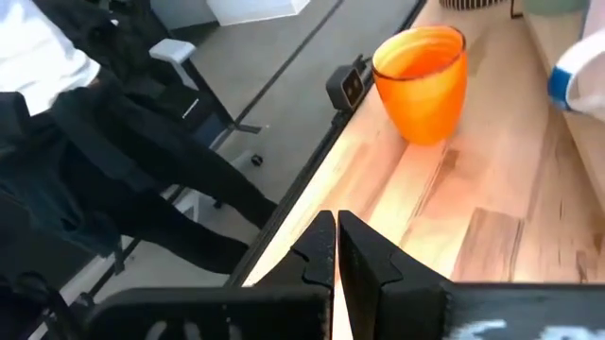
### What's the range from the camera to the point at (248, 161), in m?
Roughly 1.79 m

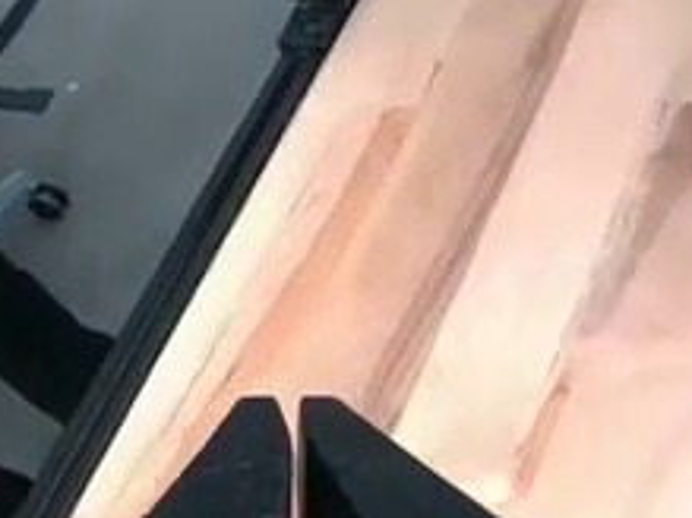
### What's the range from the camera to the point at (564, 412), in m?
Roughly 0.30 m

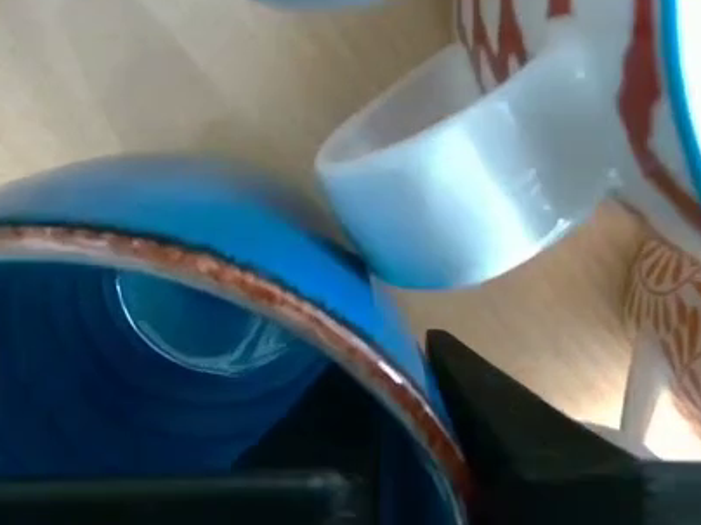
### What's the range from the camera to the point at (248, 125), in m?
Roughly 0.14 m

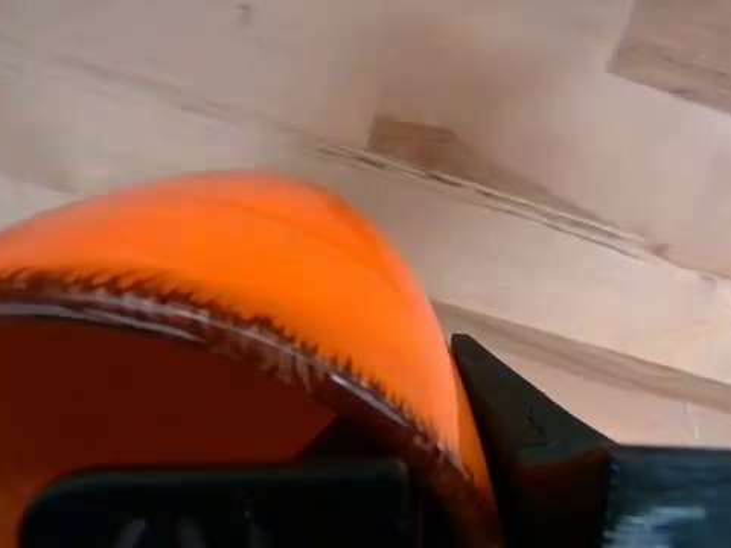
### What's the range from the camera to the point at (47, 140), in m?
Roughly 0.17 m

